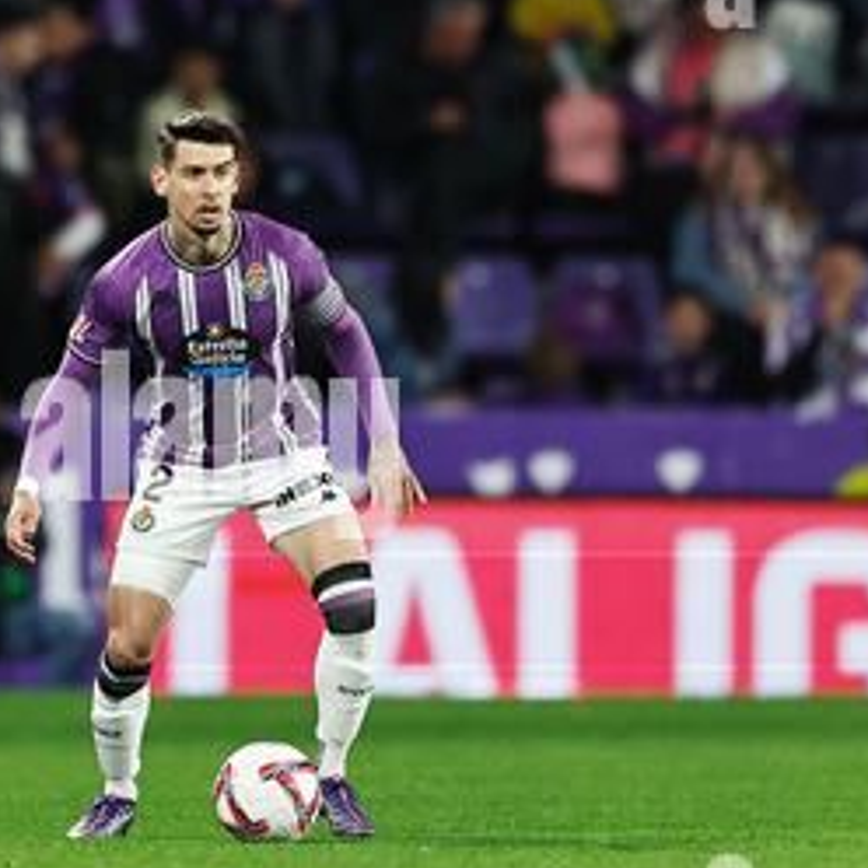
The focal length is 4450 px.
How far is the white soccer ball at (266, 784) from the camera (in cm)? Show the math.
Endpoints: (213, 790), (320, 790)
Physical size ≈ 31.6 cm
Size in the image = 320 - 213 = 107 px
Distance from the camera = focal length * physical size / size in the image = 4450 * 31.6 / 107 = 1314.2 cm
